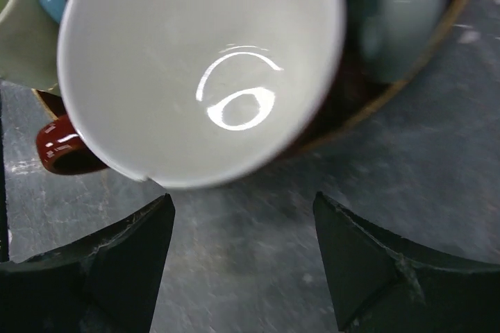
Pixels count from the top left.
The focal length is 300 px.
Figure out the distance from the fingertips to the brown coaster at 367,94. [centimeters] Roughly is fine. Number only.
8

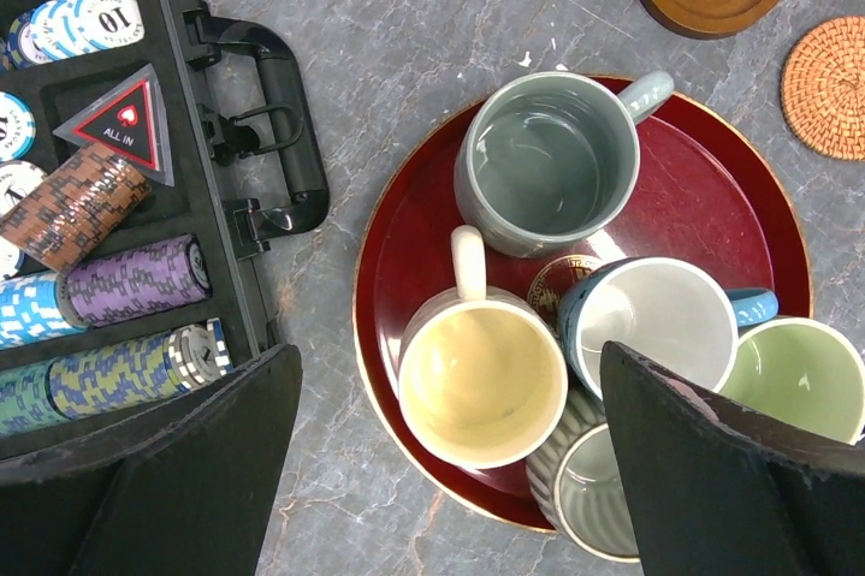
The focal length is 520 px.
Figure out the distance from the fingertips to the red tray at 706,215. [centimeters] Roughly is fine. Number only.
28

